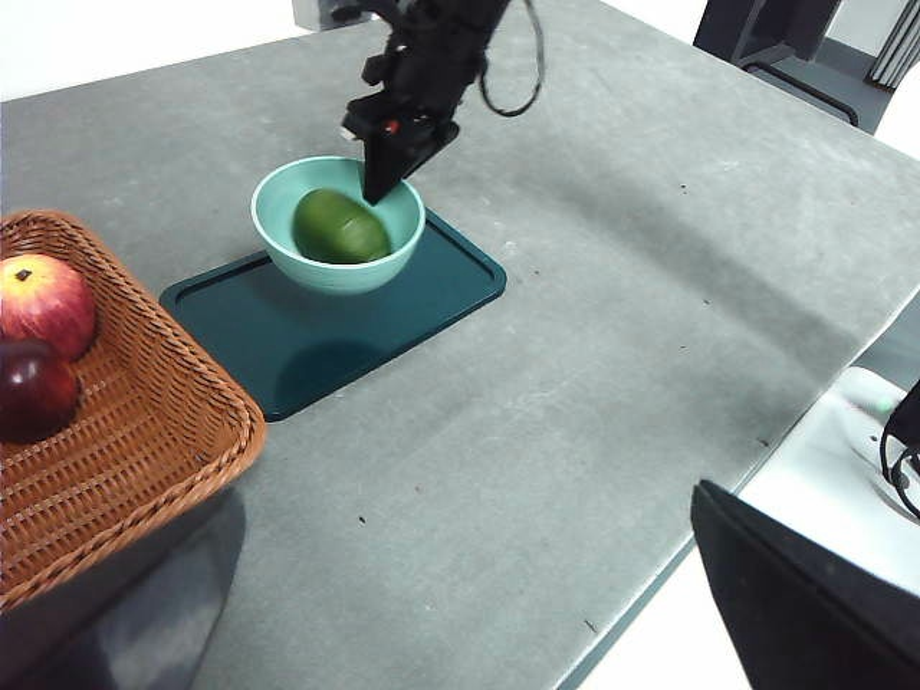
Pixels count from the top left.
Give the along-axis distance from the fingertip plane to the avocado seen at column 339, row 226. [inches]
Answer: 16 inches.
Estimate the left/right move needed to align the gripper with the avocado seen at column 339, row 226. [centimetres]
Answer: Left: 10 centimetres.
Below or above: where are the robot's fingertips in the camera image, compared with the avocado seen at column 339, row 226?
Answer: Below.
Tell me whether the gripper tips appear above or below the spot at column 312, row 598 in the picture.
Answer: Above.
